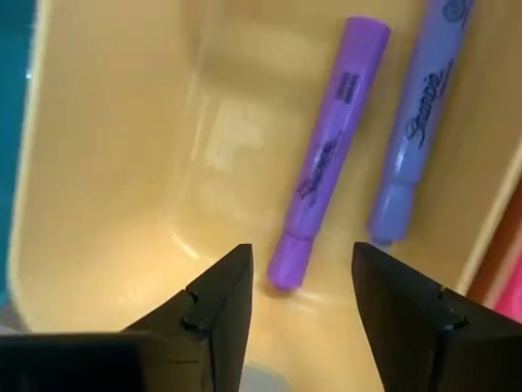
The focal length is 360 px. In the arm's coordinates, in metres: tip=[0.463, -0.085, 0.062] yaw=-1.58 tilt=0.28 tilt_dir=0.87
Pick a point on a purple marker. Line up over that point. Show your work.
Purple marker: at (326, 155)
Going straight down, the gripper lands at: (317, 218)
Error right in the image ≈ 0.003 m
Error up in the image ≈ 0.028 m
Image right, in the arm's axes = (cos(yaw), sin(yaw)) = (cos(-1.58), sin(-1.58)) = (-0.009, -1.000)
Image up, in the arm's axes = (-sin(yaw), cos(yaw)) = (1.000, -0.009)
Move = error right * image right + error up * image up = 0.003 * (-0.009, -1.000) + 0.028 * (1.000, -0.009) = (0.028, -0.003) m
Goal = tip + move = (0.463, -0.085) + (0.028, -0.003) = (0.491, -0.088) m
Distance to move = sqrt(0.028^2 + (-0.003)^2) = 0.028 m
Lined up already (within 0.02 m)? 0.028 >= 0.02, so no
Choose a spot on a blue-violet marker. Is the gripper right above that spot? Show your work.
Blue-violet marker: at (422, 120)
Going straight down, the gripper lands at: (317, 218)
Error right in the image ≈ 0.041 m
Error up in the image ≈ 0.042 m
Image right, in the arm's axes = (cos(yaw), sin(yaw)) = (cos(-1.58), sin(-1.58)) = (-0.009, -1.000)
Image up, in the arm's axes = (-sin(yaw), cos(yaw)) = (1.000, -0.009)
Move = error right * image right + error up * image up = 0.041 * (-0.009, -1.000) + 0.042 * (1.000, -0.009) = (0.042, -0.041) m
Goal = tip + move = (0.463, -0.085) + (0.042, -0.041) = (0.505, -0.126) m
Distance to move = sqrt(0.042^2 + (-0.041)^2) = 0.059 m
Lined up (within 0.02 m)? 0.059 >= 0.02, so no
